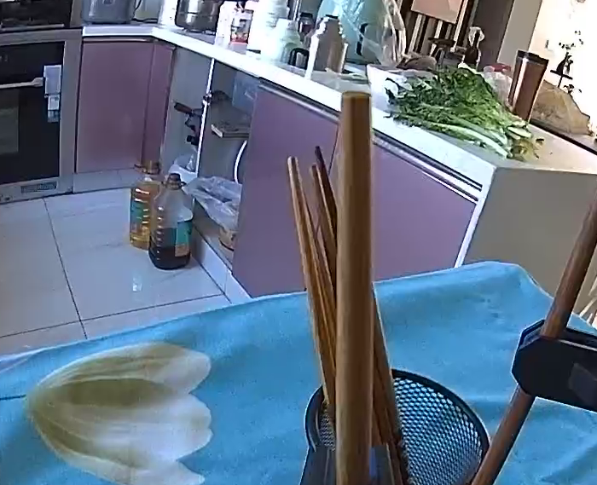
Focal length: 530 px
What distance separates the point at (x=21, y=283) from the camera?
1.680 m
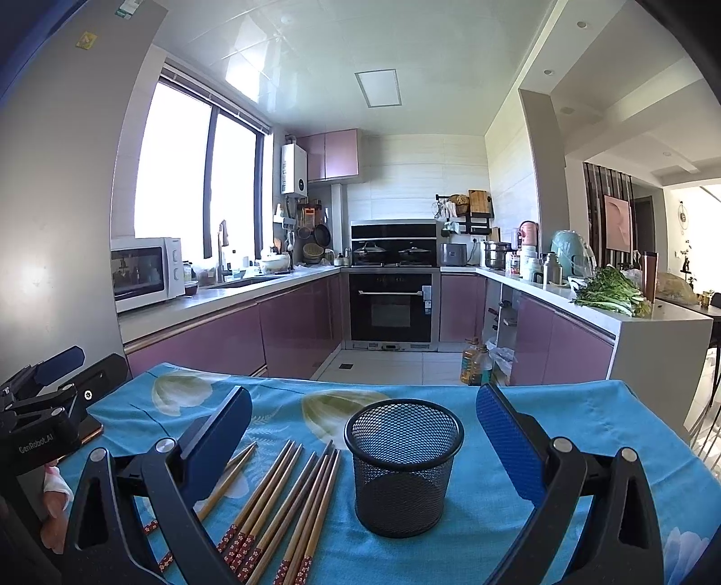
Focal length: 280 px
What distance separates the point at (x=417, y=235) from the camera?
2.733 m
